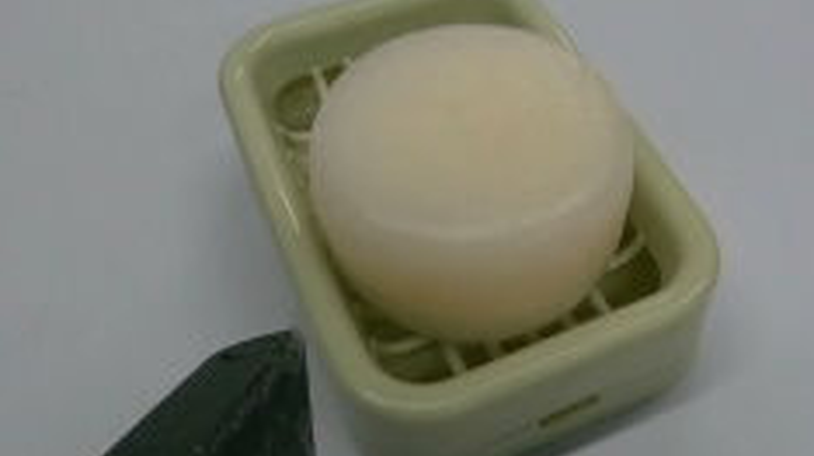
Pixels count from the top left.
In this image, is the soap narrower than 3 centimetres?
No.
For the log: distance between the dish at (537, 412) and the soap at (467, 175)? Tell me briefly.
About 4.9 centimetres, straight-line.
